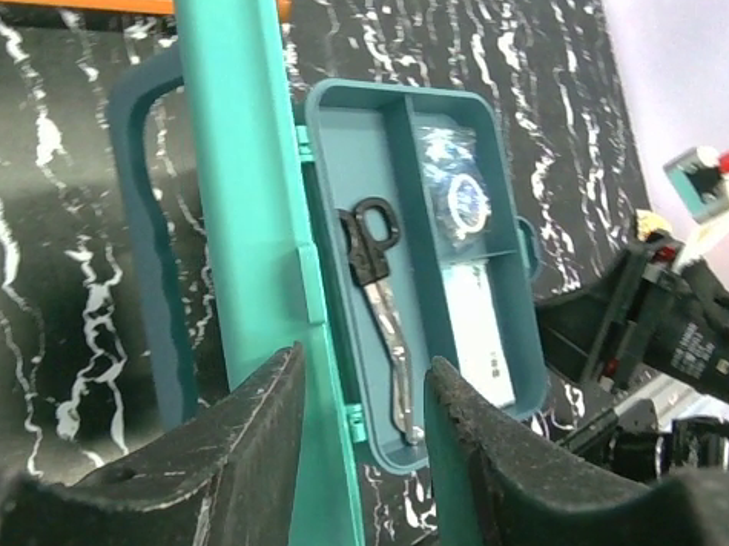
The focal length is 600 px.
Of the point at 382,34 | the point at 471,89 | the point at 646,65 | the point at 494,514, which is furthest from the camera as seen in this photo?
the point at 646,65

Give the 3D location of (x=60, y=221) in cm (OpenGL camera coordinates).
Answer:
(-17.6, 3.0, -34.9)

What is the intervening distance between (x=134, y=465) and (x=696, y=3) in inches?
35.23

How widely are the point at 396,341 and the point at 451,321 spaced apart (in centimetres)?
4.5

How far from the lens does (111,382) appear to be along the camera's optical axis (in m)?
0.353

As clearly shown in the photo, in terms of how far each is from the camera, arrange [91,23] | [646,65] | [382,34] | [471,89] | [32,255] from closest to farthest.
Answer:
[32,255]
[91,23]
[382,34]
[471,89]
[646,65]

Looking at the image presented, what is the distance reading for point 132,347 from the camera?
364 mm

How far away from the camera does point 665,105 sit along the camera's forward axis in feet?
2.650

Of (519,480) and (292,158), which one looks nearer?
(519,480)

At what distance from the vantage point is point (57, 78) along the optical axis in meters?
0.360

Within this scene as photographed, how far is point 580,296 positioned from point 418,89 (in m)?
0.165

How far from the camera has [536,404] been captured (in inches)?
15.45

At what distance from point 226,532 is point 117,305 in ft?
1.047

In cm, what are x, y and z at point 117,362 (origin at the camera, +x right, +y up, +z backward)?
(-14.7, -5.4, -35.7)

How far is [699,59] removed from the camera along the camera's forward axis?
30.23 inches

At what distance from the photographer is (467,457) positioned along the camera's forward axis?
0.083m

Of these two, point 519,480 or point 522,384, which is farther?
point 522,384

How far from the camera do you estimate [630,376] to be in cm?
36.3

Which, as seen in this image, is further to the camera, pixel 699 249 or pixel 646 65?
pixel 646 65

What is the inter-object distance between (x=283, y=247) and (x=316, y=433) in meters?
0.048

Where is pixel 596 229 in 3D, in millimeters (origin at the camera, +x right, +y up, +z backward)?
(275, 52, -710)

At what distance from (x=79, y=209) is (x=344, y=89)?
0.172 metres

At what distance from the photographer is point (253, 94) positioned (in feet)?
0.528
